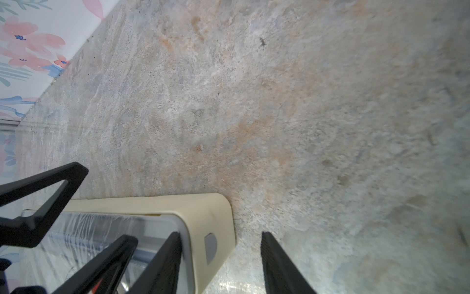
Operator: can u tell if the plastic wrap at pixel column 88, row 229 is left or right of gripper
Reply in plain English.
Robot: I'm going with left.
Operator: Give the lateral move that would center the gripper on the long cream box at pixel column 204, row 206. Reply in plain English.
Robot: Just about 0.6 inches to the left.
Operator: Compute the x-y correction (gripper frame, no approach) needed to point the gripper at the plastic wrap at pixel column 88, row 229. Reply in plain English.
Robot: Go 4.9 inches to the left and 1.6 inches down.
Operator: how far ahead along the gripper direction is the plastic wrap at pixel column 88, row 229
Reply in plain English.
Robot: Approximately 1.5 inches.
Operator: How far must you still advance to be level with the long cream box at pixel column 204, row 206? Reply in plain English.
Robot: The long cream box at pixel column 204, row 206: 1.0 inches.
